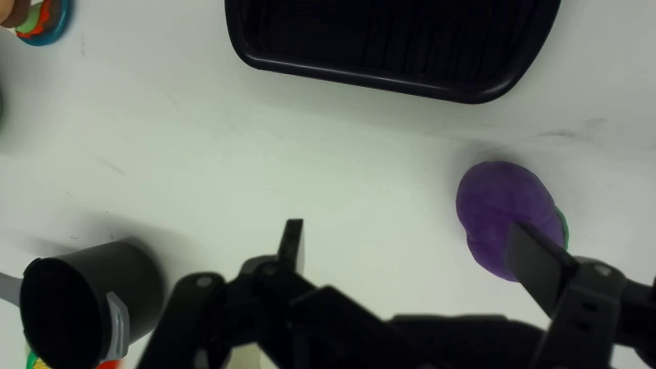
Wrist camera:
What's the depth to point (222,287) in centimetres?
10.9
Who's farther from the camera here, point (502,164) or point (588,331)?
point (502,164)
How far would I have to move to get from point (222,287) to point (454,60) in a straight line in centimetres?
26.2
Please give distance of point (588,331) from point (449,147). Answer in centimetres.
24.0
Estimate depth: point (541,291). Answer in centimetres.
13.4
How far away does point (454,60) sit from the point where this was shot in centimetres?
29.6
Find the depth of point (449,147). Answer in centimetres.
31.1
